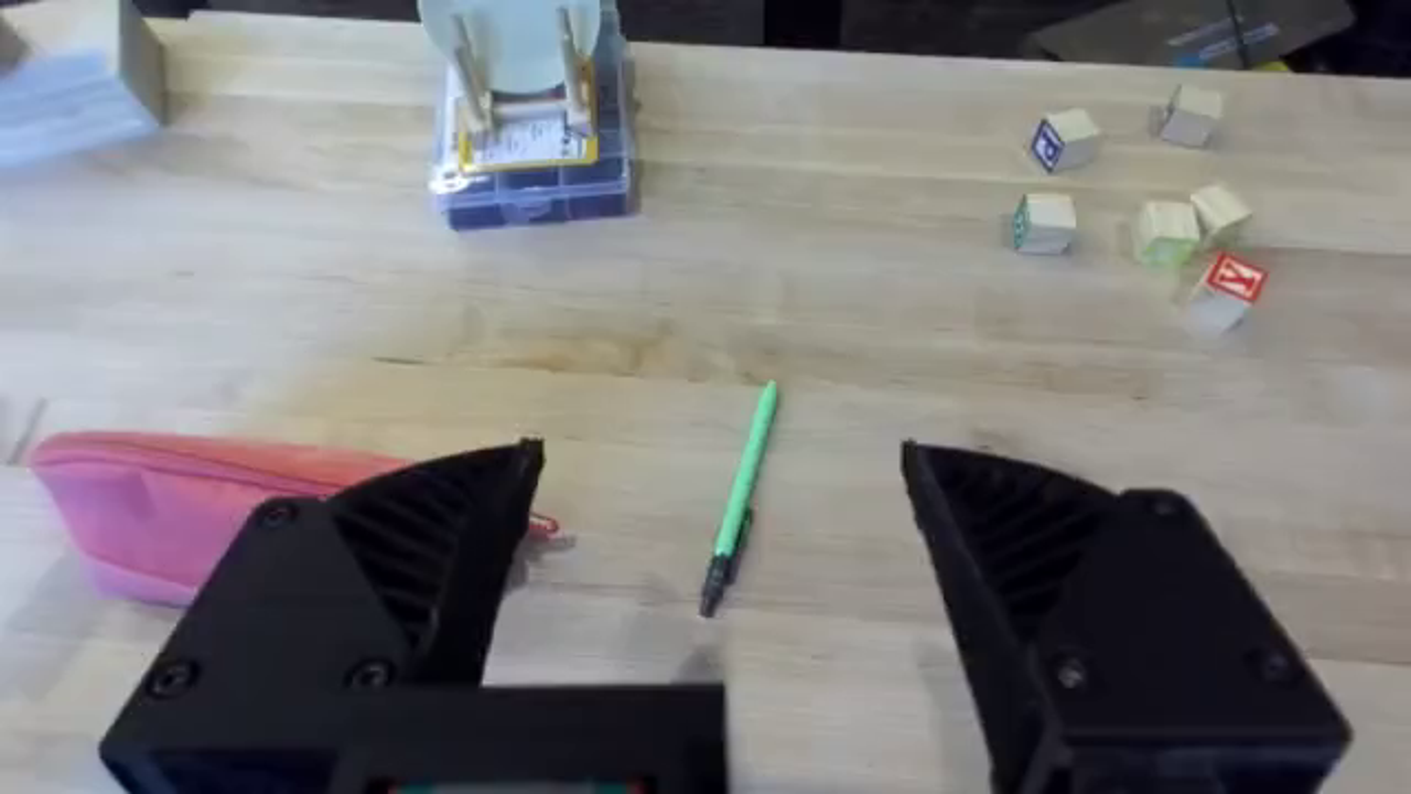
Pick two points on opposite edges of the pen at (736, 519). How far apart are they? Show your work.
Physical size ≈ 14.0 cm
Edge pixels: (707, 616), (776, 387)
Apparent size = √((776 - 707)² + (616 - 387)²) = 239 px
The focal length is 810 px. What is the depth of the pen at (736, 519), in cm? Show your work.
Distance from the camera = focal length × physical size / apparent size = 810 × 14.0 / 239 = 47.4 cm
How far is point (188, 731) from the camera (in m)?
0.101
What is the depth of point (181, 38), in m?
0.674
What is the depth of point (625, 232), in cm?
56.2
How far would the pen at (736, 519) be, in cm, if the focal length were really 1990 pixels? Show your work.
Distance from the camera = focal length × physical size / apparent size = 1990 × 14.0 / 239 = 116.6 cm
